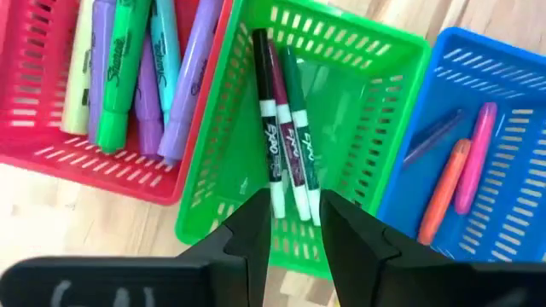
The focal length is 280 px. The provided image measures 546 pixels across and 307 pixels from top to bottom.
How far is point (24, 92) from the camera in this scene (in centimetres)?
16.5

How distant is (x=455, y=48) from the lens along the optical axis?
0.161m

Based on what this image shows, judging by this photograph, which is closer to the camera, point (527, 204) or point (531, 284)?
point (531, 284)

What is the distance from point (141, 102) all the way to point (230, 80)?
0.065 metres

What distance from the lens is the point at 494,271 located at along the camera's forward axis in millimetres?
35

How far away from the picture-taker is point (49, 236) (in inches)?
8.45

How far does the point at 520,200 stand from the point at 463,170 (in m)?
0.039

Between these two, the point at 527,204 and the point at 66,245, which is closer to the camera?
the point at 527,204

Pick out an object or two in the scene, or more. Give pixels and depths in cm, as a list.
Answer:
- orange marker (445,189): 21.2 cm

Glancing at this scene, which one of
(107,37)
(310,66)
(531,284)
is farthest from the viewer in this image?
(310,66)

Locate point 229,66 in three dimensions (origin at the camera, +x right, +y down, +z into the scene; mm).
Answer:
(-26, -50, 153)

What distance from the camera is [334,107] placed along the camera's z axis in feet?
0.681

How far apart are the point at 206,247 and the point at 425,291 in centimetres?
4.4

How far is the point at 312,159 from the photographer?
194 mm

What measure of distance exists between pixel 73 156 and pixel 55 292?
0.166 metres

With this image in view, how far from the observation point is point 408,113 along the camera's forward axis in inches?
6.08

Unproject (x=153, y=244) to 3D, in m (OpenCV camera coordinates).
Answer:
(-0.097, 0.070, 0.220)

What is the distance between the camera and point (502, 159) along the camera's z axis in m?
0.208
